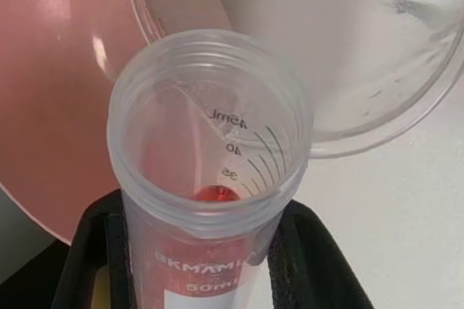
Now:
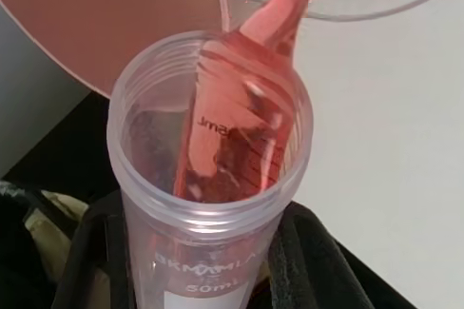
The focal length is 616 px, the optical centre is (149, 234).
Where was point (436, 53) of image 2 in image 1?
[367, 221]
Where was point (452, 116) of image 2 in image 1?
[383, 277]
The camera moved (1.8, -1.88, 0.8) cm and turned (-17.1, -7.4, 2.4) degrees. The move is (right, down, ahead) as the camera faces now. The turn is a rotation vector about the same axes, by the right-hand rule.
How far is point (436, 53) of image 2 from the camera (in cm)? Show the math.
Same point in image 1: (367, 221)
Lens distortion: small
Corrected for the turn = (367, 221) rotated by (17.1, 7.4, -2.4) degrees = (473, 11)
Parallax in y = 11 − 53 = -42 px
Pixels from centre = 11 − 234 = -223 px
Depth = (focal length × move down − pixels from centre × move ahead) ÷ parallax = (616 × (-1.88) − (-223) × 0.8) ÷ (-42) = (-1158.08 − (-178.4)) ÷ (-42) = -979.68 ÷ (-42) = 23.3 cm
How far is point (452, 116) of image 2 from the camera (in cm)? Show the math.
Same point in image 1: (383, 277)
Lens distortion: small
Corrected for the turn = (383, 277) rotated by (17.1, 7.4, -2.4) degrees = (486, 75)
Parallax in y = 75 − 116 = -41 px
Pixels from centre = 75 − 234 = -159 px
Depth = (focal length × move down − pixels from centre × move ahead) ÷ parallax = (616 × (-1.88) − (-159) × 0.8) ÷ (-41) = (-1158.08 − (-127.2)) ÷ (-41) = -1030.88 ÷ (-41) = 25.1 cm
